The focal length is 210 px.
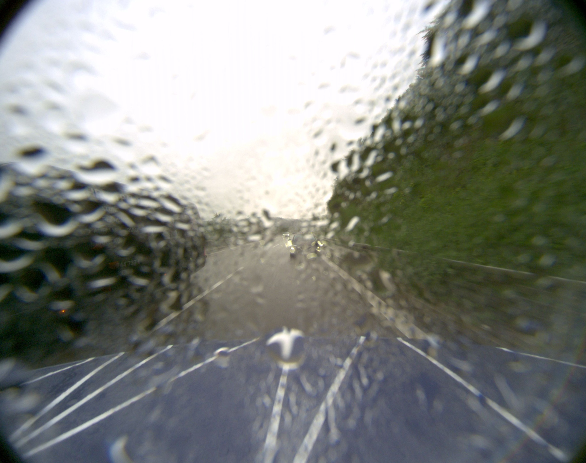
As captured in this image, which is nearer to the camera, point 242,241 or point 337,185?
point 242,241

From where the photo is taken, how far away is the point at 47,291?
2.54 m

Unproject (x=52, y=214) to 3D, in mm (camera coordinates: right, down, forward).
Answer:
(-3165, -252, 2694)

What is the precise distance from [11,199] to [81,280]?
4.17 ft

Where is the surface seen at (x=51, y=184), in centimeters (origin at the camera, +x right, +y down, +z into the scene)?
(-330, -68, 280)

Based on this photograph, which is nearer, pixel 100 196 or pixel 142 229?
pixel 100 196

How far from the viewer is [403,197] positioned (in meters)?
14.5

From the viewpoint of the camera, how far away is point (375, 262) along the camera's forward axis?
6737mm

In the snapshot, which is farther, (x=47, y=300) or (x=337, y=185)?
(x=337, y=185)

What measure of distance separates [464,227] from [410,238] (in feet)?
13.5

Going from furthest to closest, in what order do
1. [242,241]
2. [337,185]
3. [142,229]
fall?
1. [337,185]
2. [242,241]
3. [142,229]

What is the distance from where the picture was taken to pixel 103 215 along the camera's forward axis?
3441 millimetres

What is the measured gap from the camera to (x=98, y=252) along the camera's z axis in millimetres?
3236

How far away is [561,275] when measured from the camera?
3.29m

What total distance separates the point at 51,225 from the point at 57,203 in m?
0.31

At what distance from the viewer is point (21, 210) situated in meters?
2.35

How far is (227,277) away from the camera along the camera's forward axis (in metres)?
7.70

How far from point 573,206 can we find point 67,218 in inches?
321

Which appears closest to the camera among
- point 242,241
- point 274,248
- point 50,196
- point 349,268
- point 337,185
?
point 50,196

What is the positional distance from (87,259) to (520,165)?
11.9 meters

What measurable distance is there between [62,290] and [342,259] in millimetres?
10016

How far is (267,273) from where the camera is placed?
8390 mm

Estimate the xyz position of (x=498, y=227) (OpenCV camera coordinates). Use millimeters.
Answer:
(4119, -125, 4142)
